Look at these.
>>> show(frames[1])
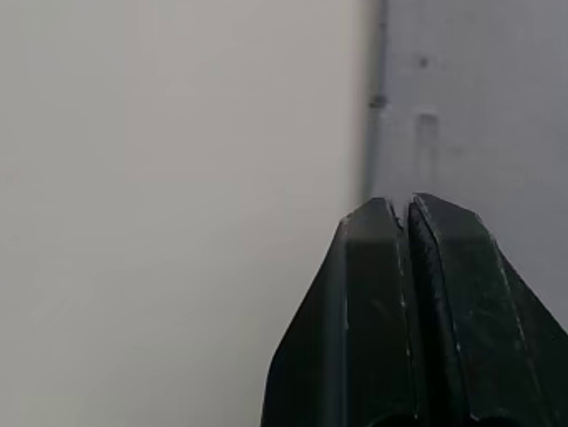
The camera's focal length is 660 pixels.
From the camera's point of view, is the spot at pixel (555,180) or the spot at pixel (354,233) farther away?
spot at pixel (555,180)
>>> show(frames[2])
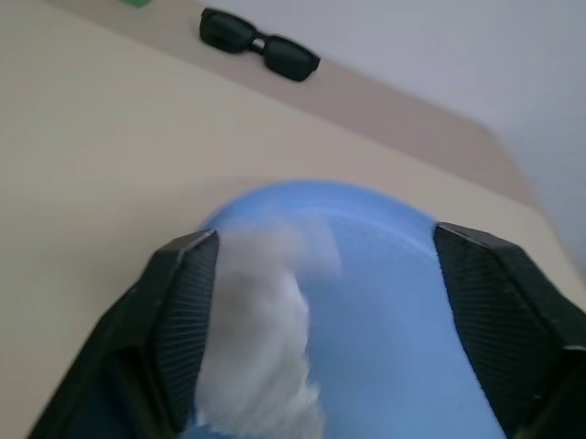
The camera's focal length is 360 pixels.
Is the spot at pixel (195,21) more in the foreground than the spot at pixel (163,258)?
no
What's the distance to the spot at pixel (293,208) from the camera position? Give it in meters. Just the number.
0.205
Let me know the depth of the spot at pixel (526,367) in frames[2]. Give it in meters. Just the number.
0.062
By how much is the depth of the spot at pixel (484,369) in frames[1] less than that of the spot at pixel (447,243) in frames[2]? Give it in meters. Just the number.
0.030
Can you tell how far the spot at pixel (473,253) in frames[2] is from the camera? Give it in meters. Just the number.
0.078
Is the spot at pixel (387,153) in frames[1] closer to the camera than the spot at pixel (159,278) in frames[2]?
no
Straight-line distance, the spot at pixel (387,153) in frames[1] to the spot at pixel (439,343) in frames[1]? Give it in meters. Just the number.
0.044
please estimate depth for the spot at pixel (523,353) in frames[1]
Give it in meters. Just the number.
0.064
